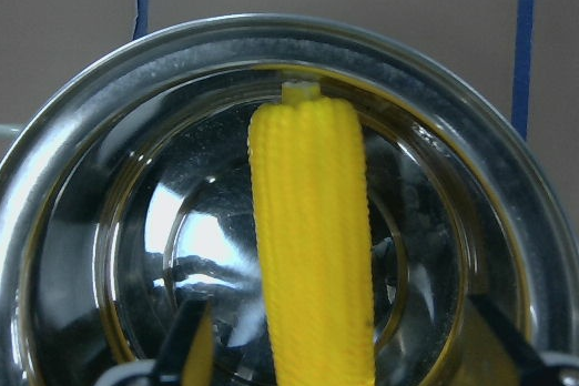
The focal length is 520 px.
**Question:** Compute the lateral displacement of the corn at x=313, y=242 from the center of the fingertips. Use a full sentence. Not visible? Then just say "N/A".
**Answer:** Seen from the wrist camera, the corn at x=313, y=242 is offset from the fingertips by 0.5 cm left.

